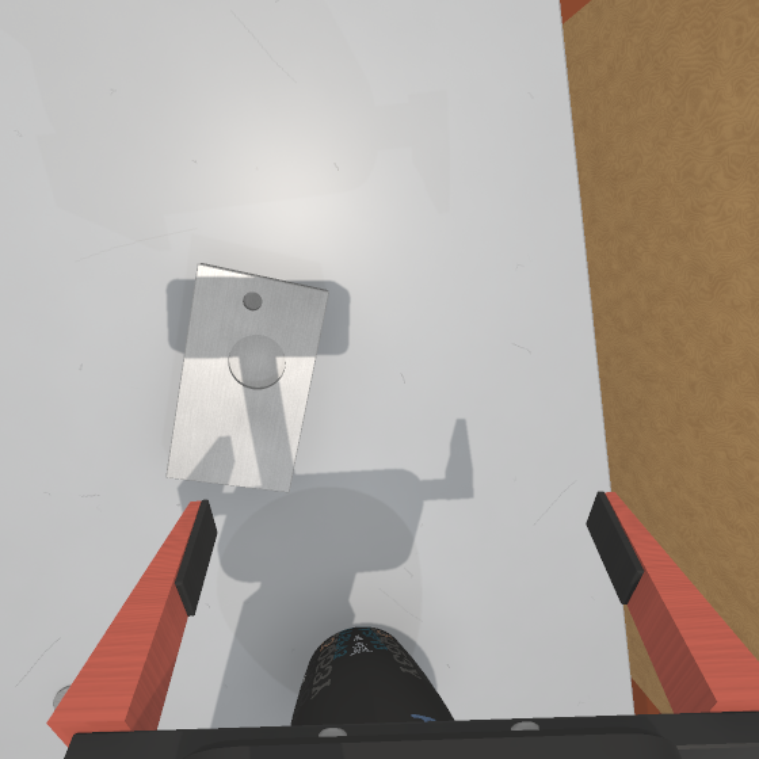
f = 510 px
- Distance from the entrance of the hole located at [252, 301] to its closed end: 0.9 centimetres
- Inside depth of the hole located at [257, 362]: 0.4 centimetres
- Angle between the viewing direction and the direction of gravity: 17°
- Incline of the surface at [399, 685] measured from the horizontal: 81°
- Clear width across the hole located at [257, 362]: 2.5 centimetres
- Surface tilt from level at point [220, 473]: 0°
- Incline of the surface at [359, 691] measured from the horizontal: 81°
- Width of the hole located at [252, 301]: 0.8 centimetres
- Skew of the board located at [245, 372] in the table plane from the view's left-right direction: 77°
